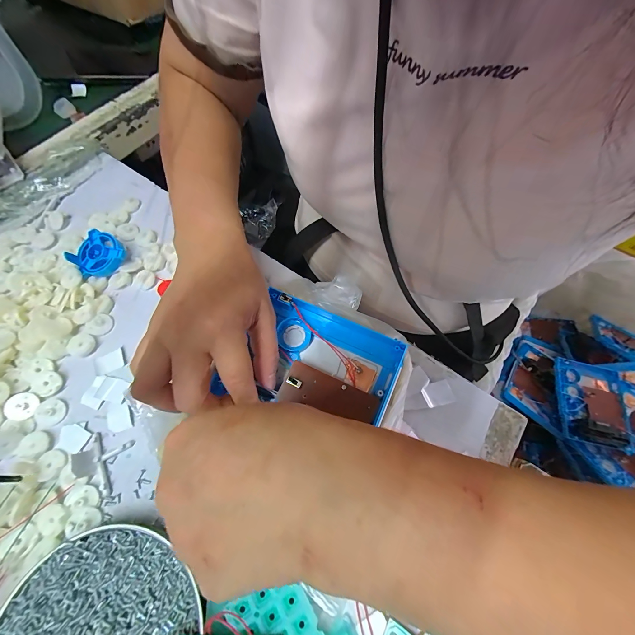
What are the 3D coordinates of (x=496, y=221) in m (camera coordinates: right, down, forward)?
(0.110, -0.059, 0.178)

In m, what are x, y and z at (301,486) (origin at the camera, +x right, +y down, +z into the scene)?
(-0.006, 0.062, 0.106)

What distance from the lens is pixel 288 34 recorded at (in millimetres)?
194

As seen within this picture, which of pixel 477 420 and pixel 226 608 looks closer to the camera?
pixel 226 608

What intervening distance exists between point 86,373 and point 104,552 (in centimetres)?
15.2

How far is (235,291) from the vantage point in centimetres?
19.3

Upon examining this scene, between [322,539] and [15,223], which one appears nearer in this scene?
[322,539]

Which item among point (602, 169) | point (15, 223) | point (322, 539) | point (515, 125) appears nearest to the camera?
point (322, 539)

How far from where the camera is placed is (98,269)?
12.17 inches

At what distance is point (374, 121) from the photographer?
0.178 metres

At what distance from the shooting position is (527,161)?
5.88 inches

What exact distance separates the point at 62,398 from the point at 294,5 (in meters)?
0.363

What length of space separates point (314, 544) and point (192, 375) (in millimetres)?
118

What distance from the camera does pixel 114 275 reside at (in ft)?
1.027

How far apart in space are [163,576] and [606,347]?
3.097 feet

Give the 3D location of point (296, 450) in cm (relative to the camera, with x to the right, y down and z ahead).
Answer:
(-0.8, 5.2, 11.4)

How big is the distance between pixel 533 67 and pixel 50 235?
1.541 ft

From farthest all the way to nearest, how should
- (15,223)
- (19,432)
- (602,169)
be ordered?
(15,223)
(19,432)
(602,169)

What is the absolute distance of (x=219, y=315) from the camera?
0.593 ft

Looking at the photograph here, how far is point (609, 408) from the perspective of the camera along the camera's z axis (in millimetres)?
573

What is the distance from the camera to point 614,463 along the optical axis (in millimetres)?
550

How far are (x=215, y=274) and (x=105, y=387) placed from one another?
172mm

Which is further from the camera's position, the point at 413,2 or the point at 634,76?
the point at 413,2
